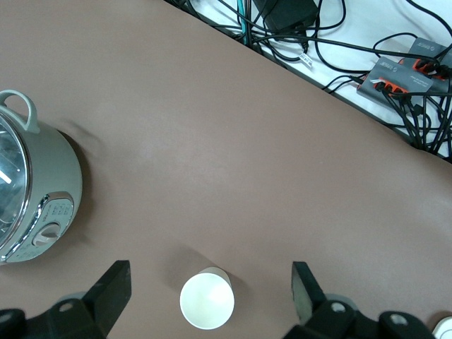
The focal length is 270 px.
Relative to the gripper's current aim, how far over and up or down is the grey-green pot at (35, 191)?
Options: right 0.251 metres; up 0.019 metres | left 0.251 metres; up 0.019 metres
left 0.251 metres; up 0.019 metres
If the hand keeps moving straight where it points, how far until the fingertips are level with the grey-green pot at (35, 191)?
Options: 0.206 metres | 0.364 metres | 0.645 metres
0.206 metres
